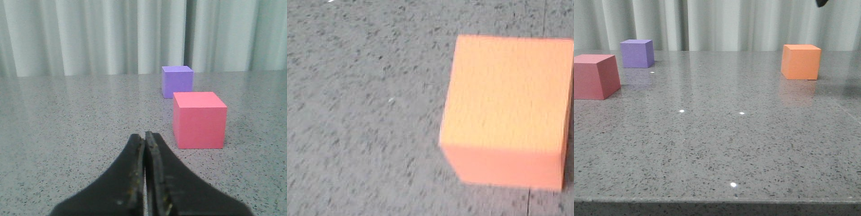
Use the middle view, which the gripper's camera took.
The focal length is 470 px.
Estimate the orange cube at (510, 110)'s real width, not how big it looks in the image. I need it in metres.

Probably around 0.061 m.

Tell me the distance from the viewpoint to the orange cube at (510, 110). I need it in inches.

The orange cube at (510, 110) sits about 8.9 in away.

